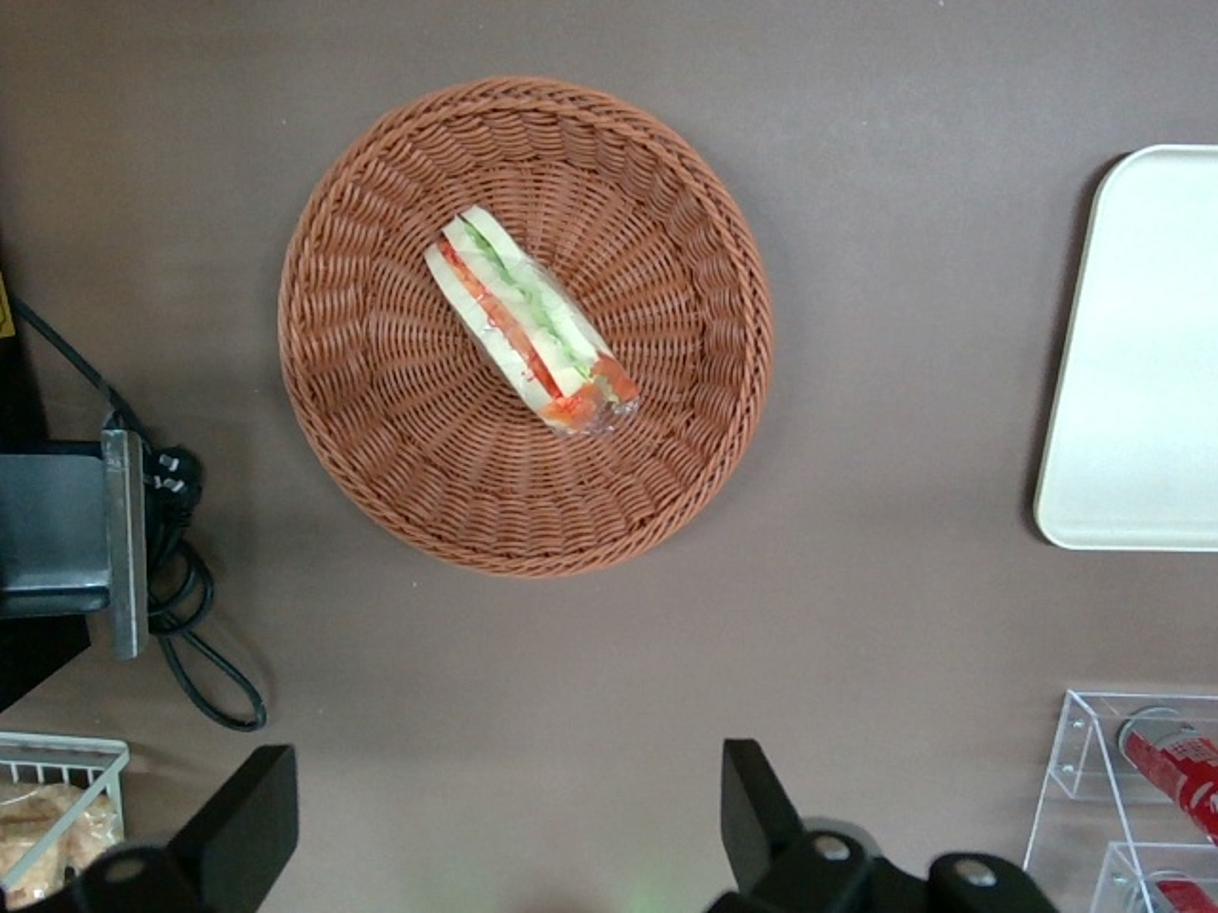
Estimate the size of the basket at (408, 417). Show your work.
Real span: about 29.0 cm
Edge pixels: (526, 78), (526, 575)
Apparent span = 575 - 78 = 497 px
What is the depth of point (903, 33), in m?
0.438
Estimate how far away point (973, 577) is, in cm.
53.6
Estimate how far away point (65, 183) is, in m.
0.463
